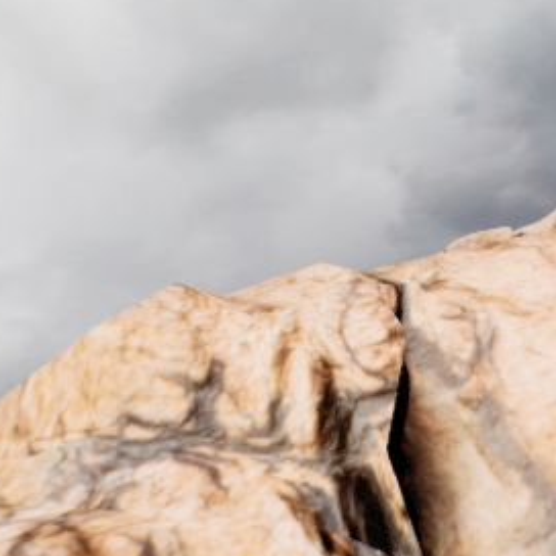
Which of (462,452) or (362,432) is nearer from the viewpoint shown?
(362,432)

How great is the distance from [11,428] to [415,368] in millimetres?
5924

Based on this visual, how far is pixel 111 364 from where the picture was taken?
9.27 metres

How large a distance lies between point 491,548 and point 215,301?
17.7 ft

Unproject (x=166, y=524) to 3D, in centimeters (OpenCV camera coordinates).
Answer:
(-99, 238, 688)

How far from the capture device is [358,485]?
25.2 feet

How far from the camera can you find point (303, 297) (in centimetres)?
1063

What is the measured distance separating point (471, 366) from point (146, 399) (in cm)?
532

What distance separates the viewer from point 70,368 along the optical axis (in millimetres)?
9661

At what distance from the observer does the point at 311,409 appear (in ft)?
28.2

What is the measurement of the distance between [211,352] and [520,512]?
484 centimetres

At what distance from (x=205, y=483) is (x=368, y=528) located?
1.90 m

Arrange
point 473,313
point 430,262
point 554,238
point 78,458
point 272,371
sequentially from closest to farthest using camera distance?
1. point 78,458
2. point 272,371
3. point 473,313
4. point 430,262
5. point 554,238

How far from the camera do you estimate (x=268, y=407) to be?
28.4ft

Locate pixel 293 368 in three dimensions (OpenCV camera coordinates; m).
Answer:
(0.28, 1.21, 8.91)

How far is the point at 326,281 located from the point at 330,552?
564cm

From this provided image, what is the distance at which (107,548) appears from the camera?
6.34m

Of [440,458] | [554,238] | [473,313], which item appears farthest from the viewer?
[554,238]

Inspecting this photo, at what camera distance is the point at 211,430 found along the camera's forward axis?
8.57m

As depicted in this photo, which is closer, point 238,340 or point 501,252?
point 238,340

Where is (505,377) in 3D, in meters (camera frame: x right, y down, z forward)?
(3.90, 1.72, 10.68)

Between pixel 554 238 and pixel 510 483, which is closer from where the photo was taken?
pixel 510 483

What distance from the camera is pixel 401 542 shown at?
788cm
